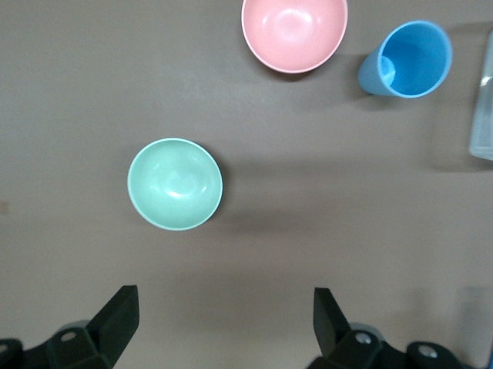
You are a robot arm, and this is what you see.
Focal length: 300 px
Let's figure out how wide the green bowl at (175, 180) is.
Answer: 0.138 metres
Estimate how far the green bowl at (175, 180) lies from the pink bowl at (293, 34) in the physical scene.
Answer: 0.279 metres
